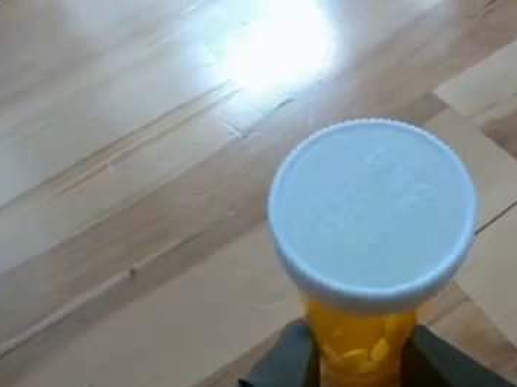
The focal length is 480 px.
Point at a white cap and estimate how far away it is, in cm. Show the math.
Location: (374, 194)
Opposite edges: (268, 216), (475, 216)
Apparent size = 475 - 268 = 207 px
Actual size: about 2.7 cm
Depth = focal length * actual size / apparent size = 480 * 2.7 / 207 = 6.3 cm
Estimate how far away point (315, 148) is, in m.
0.067
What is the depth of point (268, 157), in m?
0.153
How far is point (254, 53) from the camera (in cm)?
18.1
